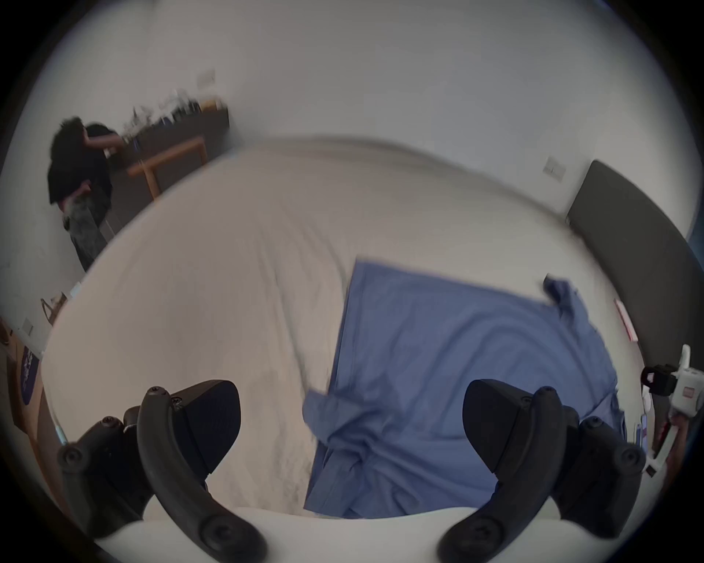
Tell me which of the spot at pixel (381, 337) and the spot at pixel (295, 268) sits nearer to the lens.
The spot at pixel (381, 337)

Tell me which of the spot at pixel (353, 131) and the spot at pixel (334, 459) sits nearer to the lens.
The spot at pixel (334, 459)

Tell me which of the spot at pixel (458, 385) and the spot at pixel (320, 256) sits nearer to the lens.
The spot at pixel (458, 385)

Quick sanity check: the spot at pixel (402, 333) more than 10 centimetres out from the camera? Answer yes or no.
Yes

